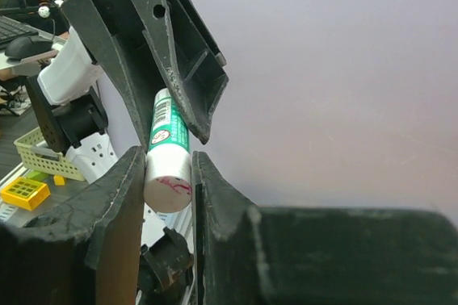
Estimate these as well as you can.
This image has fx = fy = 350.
| estimated width of the glue stick at pixel <168, 157> | 0.7 inches |
